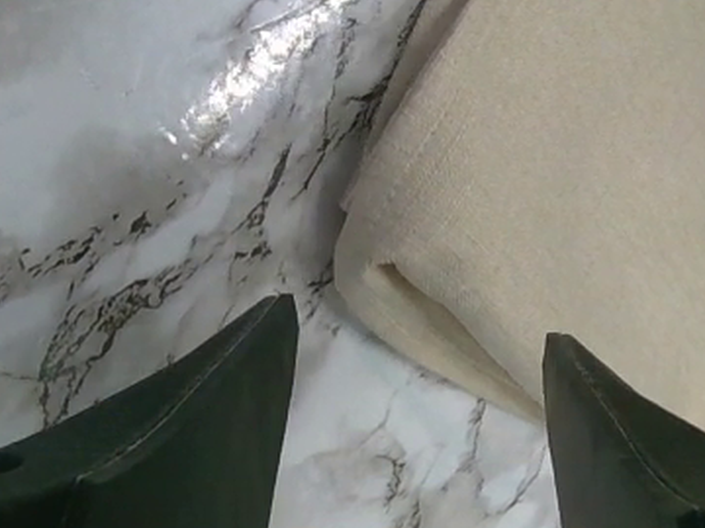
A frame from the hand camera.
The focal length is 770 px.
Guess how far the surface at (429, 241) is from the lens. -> Approximately 19.2 centimetres.
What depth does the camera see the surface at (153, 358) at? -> Approximately 18.0 centimetres.
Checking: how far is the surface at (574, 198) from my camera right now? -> Approximately 22.6 centimetres.
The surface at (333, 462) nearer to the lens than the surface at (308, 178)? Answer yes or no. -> No.
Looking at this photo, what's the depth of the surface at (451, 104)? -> Approximately 19.1 centimetres.
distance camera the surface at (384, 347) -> Approximately 21.5 centimetres.
